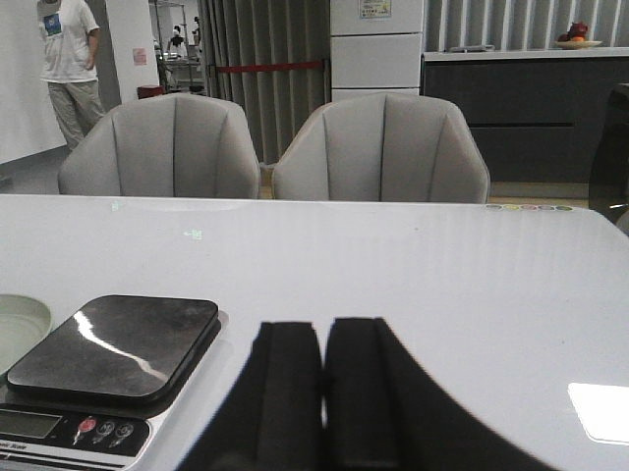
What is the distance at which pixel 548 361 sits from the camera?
0.44 meters

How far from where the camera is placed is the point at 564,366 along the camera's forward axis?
0.43 meters

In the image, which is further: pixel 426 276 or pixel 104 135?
pixel 104 135

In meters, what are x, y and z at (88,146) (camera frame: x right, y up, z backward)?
(-0.537, 0.187, -1.176)

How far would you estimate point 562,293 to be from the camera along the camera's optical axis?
1.804ft

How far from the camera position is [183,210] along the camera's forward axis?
0.88 metres

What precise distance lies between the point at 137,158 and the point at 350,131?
1.773ft

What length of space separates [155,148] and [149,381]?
3.160ft

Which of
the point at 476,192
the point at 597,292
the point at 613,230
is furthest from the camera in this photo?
the point at 476,192

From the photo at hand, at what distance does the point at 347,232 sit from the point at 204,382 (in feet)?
1.25

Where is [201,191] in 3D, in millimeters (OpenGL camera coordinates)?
(-276, 81, -1218)

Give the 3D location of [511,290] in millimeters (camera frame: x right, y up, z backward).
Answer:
(229, -77, -559)

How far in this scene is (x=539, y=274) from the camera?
1.955 feet

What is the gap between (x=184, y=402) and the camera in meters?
0.40

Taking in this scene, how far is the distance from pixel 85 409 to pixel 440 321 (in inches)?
13.19

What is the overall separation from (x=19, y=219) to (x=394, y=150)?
78.6 centimetres

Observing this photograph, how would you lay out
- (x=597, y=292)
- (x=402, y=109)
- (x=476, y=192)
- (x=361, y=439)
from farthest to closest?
(x=402, y=109), (x=476, y=192), (x=597, y=292), (x=361, y=439)

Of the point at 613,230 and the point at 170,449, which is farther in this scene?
the point at 613,230

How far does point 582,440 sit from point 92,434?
34.8 cm

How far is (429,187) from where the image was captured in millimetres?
1105

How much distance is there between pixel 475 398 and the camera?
0.40 metres

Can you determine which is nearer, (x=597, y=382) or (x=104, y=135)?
(x=597, y=382)

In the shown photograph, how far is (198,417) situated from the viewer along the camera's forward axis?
0.38 m
